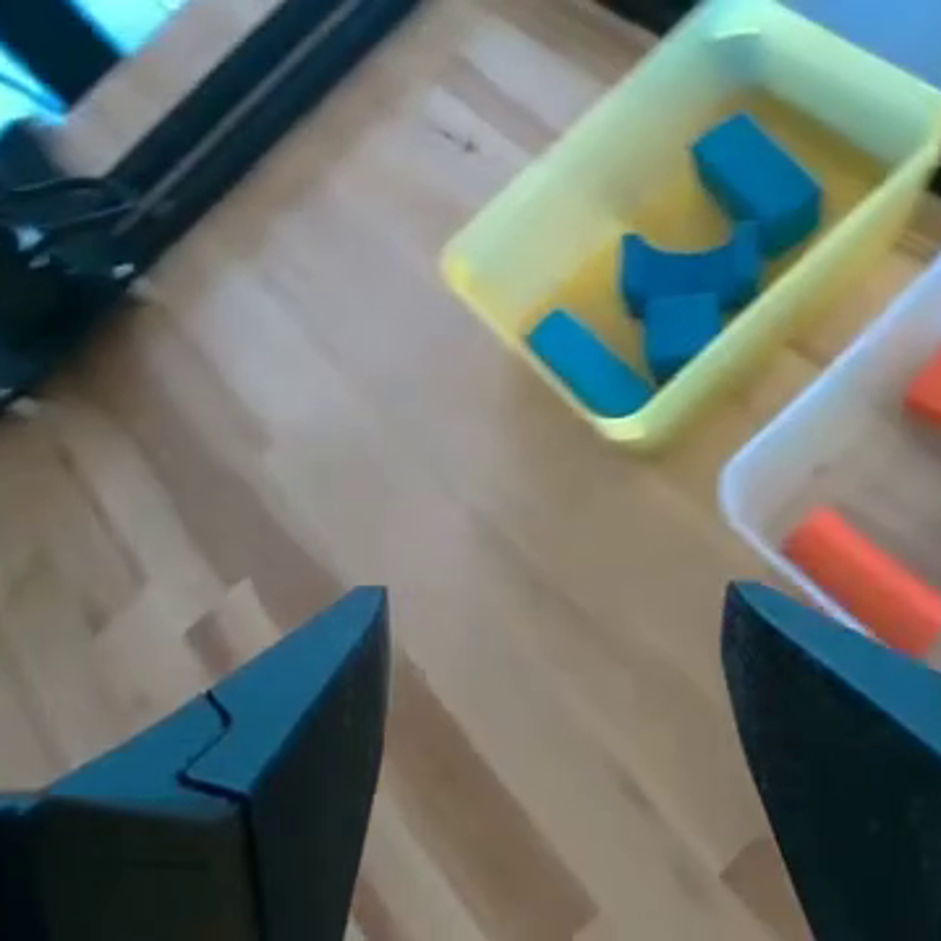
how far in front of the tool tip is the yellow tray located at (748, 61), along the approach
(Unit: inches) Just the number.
14
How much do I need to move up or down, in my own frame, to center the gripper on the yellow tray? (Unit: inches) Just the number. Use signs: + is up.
4
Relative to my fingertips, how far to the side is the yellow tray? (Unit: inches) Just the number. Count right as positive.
5
